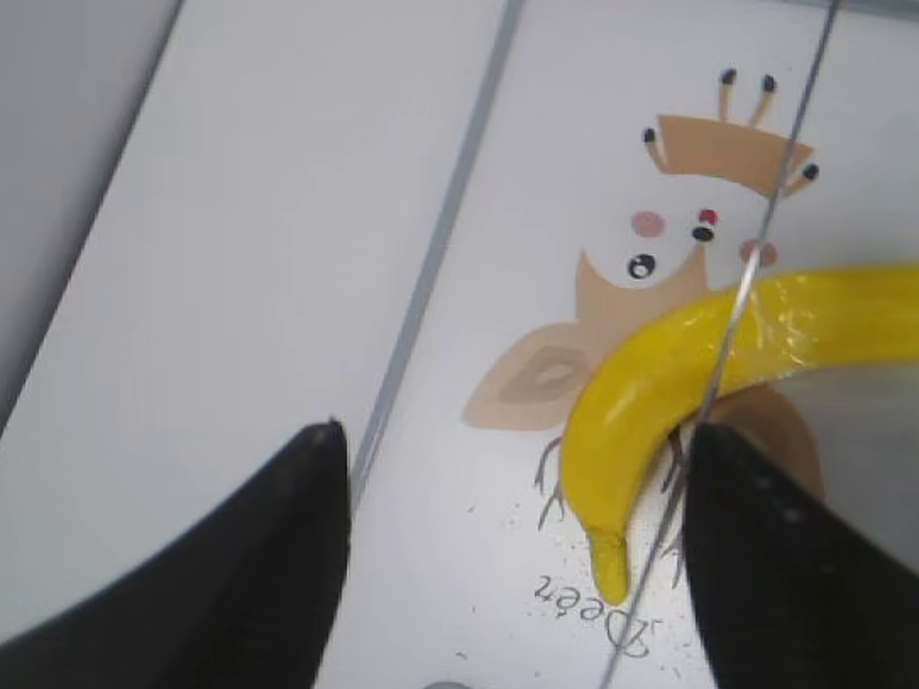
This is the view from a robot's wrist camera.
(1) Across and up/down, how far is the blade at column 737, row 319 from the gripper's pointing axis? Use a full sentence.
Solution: The gripper should go 7.9 cm to the right and 4.4 cm down.
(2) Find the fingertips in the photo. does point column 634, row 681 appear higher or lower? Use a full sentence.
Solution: Point column 634, row 681 is lower in the photo.
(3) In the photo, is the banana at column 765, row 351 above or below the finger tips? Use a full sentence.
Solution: In the photo, the banana at column 765, row 351 is above the finger tips.
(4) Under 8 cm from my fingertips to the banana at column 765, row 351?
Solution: no
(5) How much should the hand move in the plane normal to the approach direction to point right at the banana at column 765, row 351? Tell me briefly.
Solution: You'd move 8.8 cm to the right and 5.4 cm down.
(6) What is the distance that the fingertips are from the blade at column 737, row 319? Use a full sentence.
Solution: The distance separating the blade at column 737, row 319 from the fingertips is 18.5 cm.
